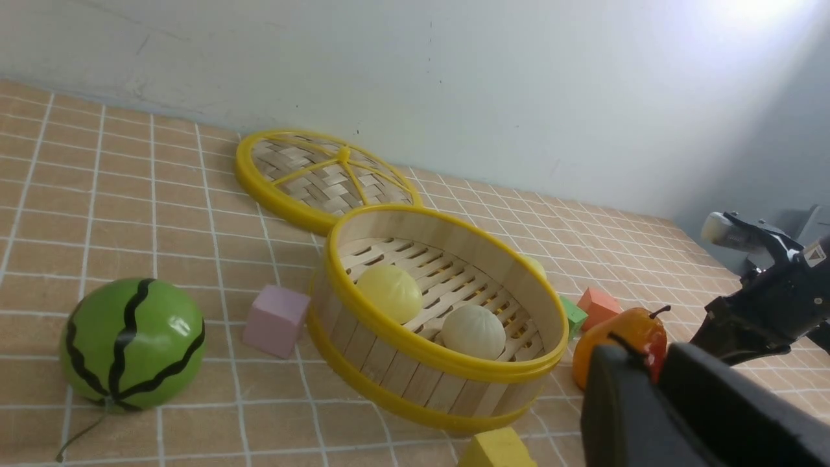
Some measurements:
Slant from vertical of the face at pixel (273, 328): 2°
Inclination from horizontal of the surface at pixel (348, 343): 88°
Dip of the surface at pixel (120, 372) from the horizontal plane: 74°
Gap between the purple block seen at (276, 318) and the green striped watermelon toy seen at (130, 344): 2.6 in
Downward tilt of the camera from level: 26°
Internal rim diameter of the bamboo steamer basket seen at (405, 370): 8.5 in
